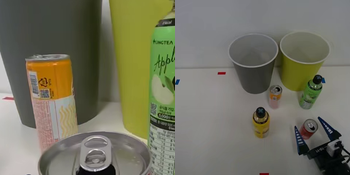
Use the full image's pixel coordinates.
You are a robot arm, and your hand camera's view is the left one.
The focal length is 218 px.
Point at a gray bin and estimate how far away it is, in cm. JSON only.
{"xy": [42, 44], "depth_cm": 32.2}
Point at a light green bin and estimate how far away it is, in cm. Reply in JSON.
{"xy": [139, 44], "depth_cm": 28.4}
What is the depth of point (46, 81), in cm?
24.1
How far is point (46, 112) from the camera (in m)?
0.255
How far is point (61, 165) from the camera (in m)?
0.098
